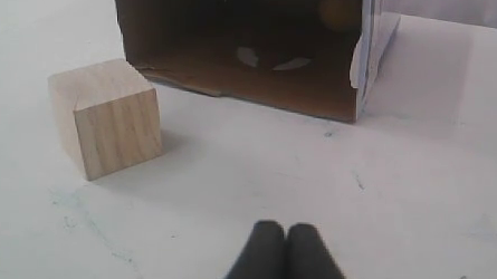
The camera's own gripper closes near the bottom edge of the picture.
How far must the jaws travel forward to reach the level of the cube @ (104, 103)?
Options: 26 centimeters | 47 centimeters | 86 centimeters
26 centimeters
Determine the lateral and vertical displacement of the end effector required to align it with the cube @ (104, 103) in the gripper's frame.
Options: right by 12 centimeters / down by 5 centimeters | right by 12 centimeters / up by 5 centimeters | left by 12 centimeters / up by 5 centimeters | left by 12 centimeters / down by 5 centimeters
left by 12 centimeters / down by 5 centimeters
